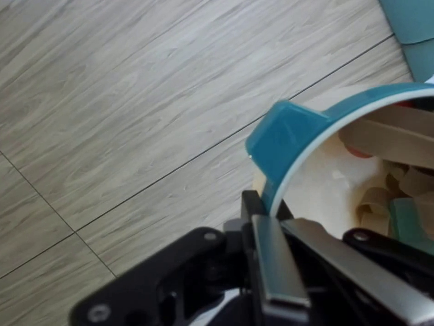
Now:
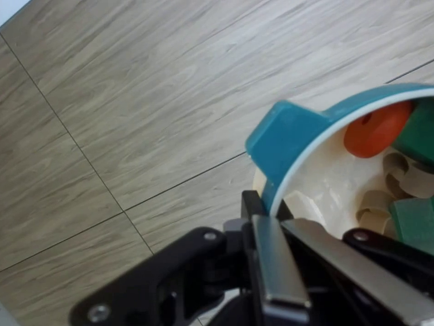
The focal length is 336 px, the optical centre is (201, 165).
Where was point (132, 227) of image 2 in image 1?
[87, 247]
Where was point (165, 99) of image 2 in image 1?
[109, 109]
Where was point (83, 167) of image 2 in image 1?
[23, 189]
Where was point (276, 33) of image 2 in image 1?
[215, 35]
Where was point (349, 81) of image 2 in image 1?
[289, 79]
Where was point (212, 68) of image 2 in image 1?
[154, 74]
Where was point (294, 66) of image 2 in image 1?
[236, 67]
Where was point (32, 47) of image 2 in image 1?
out of view
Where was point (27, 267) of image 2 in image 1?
out of view
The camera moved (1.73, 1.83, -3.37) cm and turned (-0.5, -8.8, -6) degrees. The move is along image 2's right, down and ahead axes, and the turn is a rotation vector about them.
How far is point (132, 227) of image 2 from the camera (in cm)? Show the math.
Match in image 1: (87, 247)
Lens distortion: small
Corrected for the turn = (87, 247) rotated by (0.5, 8.8, 6) degrees = (135, 231)
Disparity in y = 231 − 227 = 4 px, too small to triangulate
Depth ≈ 176.1 cm
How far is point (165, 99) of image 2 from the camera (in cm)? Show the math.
Match in image 1: (109, 109)
Lens distortion: small
Corrected for the turn = (109, 109) rotated by (0.5, 8.8, 6) degrees = (169, 101)
Disparity in x = 169 − 165 = 4 px, too small to triangulate
Depth ≈ 151.1 cm
